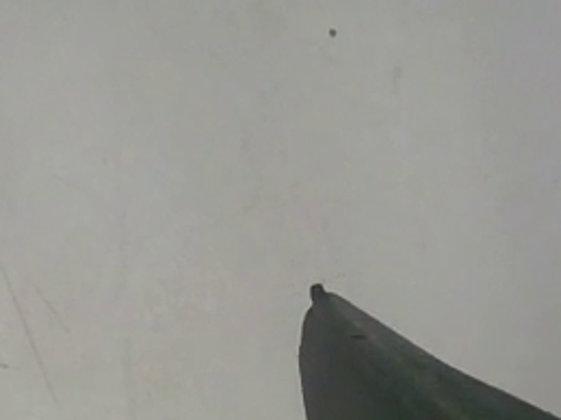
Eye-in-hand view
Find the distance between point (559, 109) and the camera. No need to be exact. about 9 inches
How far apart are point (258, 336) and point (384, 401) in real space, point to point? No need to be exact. about 7 inches
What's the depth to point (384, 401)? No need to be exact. about 4 inches
